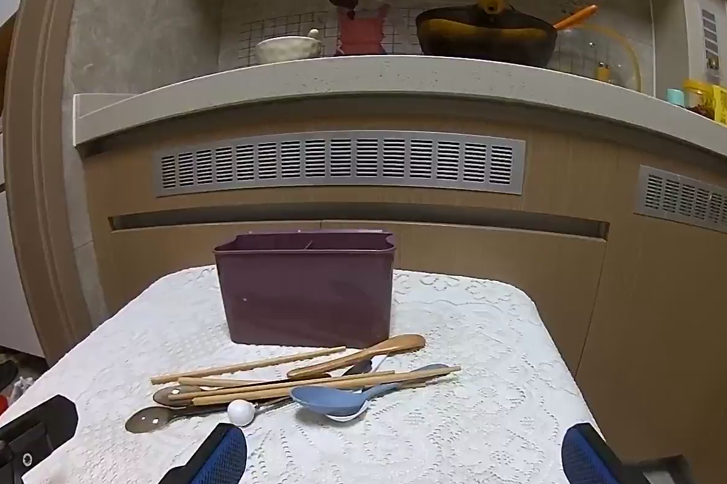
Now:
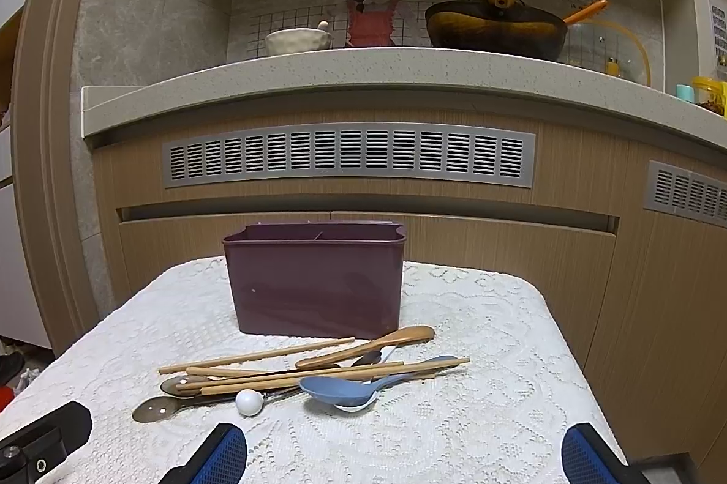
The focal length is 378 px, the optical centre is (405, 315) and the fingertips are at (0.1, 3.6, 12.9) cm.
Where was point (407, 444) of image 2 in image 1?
[399, 453]
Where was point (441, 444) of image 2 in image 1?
[433, 452]
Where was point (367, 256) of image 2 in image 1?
[357, 265]
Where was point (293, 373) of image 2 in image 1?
[284, 383]
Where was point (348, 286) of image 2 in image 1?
[338, 295]
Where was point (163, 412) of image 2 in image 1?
[156, 422]
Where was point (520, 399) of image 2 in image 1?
[511, 406]
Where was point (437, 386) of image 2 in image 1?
[428, 394]
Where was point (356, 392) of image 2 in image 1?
[347, 401]
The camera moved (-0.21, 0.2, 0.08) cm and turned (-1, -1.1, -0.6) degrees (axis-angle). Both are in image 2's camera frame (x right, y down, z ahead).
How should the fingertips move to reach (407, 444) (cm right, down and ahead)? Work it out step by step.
In image 1: (399, 453)
Lens distortion: small
Corrected for the turn = (399, 453) rotated by (1, 1.1, 0.6) degrees = (405, 446)
Shift in x = 405 − 407 = -2 px, too small to triangulate
Depth ≈ 26.2 cm
Right of the camera ≈ 0.2 cm
Down from the camera ≈ 9.3 cm
From the fingertips = (right, down, depth) − fingertips = (0.2, 9.3, 26.2) − (0.1, 3.6, 12.9) = (0.1, 5.7, 13.3) cm
If I closed now, would that point be between the fingertips? no
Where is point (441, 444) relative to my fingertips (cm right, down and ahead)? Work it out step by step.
In image 1: (433, 452)
Lens distortion: small
Corrected for the turn = (433, 452) rotated by (1, 1.1, 0.6) degrees = (439, 445)
Shift in x = 439 − 441 = -2 px, too small to triangulate
Depth ≈ 26.2 cm
Right of the camera ≈ 2.7 cm
Down from the camera ≈ 9.4 cm
From the fingertips = (right, down, depth) − fingertips = (2.7, 9.4, 26.2) − (0.1, 3.6, 12.9) = (2.6, 5.8, 13.3) cm
If I closed now, would that point be between the fingertips? no
